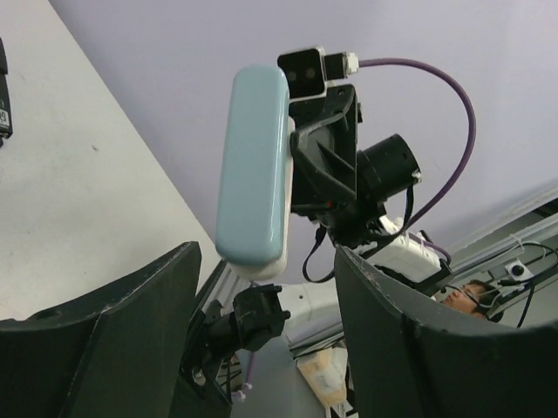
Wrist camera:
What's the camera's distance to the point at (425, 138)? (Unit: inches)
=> 29.9 in
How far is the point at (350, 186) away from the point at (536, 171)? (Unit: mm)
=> 735 mm
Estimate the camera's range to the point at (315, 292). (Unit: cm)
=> 55.6 cm
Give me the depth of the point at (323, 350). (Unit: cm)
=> 86.3 cm
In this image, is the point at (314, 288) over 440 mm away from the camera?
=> yes
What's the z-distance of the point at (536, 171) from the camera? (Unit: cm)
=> 75.7 cm
